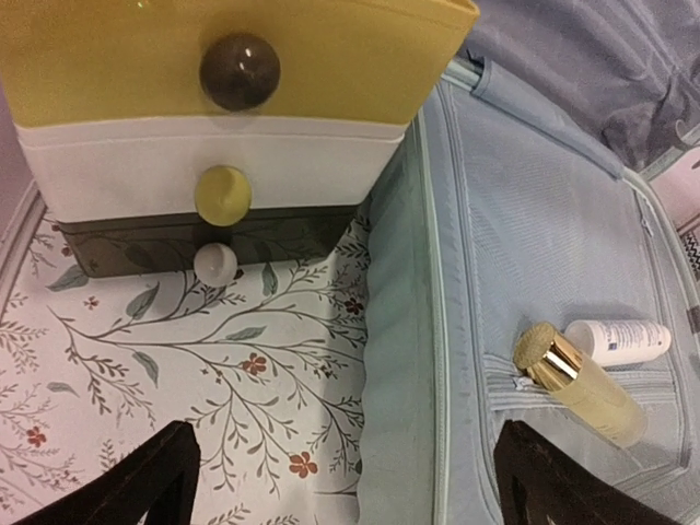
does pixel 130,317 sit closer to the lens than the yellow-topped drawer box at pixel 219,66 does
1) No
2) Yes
1

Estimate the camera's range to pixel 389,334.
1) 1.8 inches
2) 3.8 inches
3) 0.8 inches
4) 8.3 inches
4

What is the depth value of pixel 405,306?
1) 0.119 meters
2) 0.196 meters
2

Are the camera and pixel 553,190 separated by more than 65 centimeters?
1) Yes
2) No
2

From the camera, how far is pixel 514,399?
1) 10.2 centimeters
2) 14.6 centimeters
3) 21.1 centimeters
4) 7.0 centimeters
3

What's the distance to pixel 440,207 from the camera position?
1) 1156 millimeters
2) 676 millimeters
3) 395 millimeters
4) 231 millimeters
4

